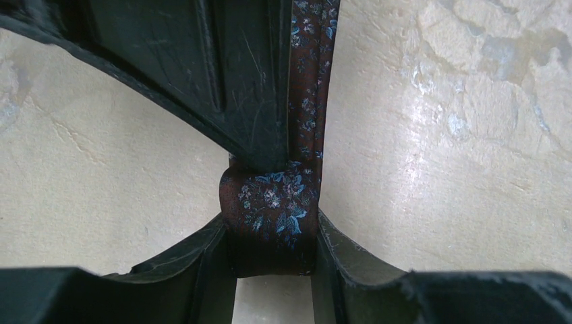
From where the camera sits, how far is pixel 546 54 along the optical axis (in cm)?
15.7

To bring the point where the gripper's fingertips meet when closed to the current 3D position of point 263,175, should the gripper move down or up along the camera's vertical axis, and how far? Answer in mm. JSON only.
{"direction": "up", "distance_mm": 20}

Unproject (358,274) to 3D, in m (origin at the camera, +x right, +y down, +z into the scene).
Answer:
(0.016, 0.026, 0.067)

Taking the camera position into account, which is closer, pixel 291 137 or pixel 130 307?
pixel 130 307

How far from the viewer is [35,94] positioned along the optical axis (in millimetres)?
169

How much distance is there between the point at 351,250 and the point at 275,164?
0.040 metres

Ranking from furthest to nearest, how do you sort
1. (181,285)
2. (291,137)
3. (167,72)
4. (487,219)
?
(487,219)
(291,137)
(167,72)
(181,285)

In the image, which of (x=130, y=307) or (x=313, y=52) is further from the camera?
(x=313, y=52)

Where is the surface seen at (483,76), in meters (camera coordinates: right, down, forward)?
(0.106, -0.047, 0.158)

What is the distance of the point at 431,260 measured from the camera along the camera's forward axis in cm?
15.2

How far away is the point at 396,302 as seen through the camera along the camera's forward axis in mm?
38

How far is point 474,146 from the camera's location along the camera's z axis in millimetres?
155

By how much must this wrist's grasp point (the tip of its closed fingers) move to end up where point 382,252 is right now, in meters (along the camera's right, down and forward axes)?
(0.056, 0.023, 0.005)

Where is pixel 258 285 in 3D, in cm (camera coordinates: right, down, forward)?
(-1.7, 6.6, 15.5)

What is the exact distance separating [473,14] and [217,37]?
0.508ft

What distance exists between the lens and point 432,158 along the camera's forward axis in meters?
0.156

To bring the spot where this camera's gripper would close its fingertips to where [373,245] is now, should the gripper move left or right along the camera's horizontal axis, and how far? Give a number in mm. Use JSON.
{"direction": "right", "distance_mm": 52}

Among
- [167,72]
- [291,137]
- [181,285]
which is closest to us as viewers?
[181,285]

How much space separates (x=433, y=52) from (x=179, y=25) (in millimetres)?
139

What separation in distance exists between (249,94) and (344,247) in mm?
55

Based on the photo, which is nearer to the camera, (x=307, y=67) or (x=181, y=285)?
(x=181, y=285)

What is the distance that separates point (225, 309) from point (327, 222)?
4.9cm

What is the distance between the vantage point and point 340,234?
10.2 centimetres

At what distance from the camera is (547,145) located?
0.153m

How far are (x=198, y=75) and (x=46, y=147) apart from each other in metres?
0.141

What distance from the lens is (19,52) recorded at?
0.172m

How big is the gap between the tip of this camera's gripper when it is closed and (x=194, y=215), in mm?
47
